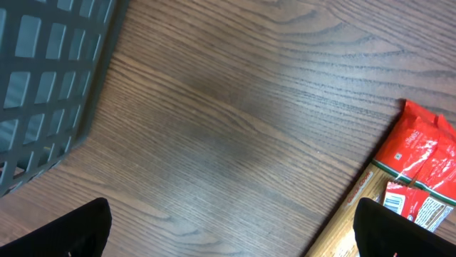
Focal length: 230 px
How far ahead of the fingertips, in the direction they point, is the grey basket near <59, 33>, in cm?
10.9 centimetres.
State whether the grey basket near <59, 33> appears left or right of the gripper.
Left.
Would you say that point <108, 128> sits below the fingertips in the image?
No.
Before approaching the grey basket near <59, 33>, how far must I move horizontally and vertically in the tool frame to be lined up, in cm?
12.3 centimetres to the left, 6.2 centimetres up.
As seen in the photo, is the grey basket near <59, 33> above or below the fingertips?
Above.
